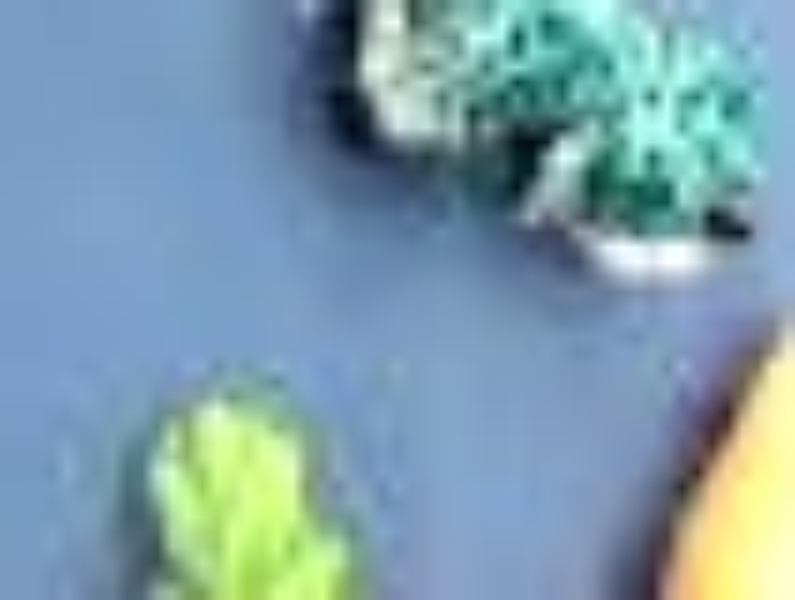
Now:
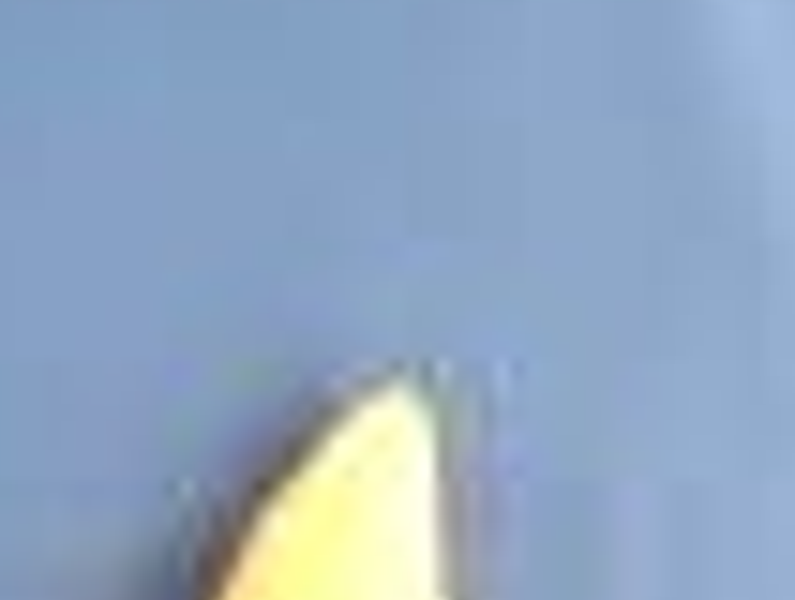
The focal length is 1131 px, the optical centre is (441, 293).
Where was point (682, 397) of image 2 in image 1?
out of view
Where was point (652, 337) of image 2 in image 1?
out of view
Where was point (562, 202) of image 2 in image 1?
out of view
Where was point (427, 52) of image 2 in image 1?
out of view
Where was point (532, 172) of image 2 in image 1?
out of view
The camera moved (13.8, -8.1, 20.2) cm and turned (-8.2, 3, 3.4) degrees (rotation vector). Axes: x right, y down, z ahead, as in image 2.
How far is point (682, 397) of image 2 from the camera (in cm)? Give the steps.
Same point in image 1: out of view, so can't triangulate
Depth ≈ 28.2 cm
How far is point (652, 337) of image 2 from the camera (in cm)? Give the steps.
Same point in image 1: out of view, so can't triangulate
Depth ≈ 27.6 cm
